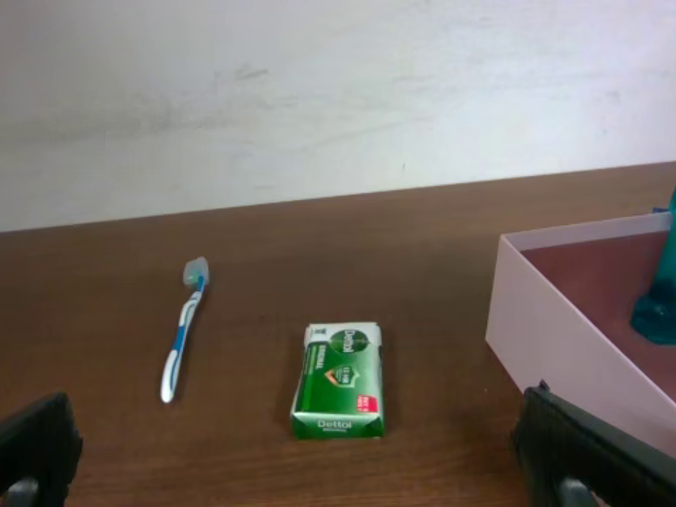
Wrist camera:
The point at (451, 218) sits 55 cm from the camera.
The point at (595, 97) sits 60 cm from the camera.
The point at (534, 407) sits 9 cm from the camera.
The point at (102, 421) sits 31 cm from the camera.
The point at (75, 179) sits 58 cm from the camera.
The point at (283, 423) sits 30 cm from the camera.
